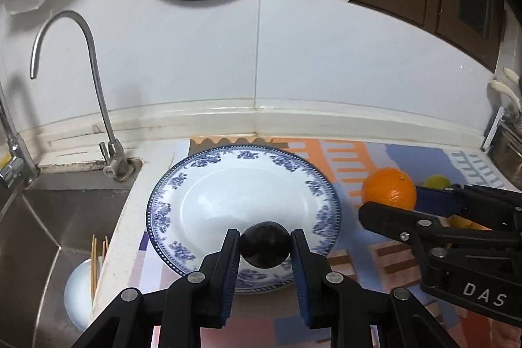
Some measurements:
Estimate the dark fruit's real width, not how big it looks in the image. 27 millimeters
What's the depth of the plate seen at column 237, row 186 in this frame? 274 millimeters
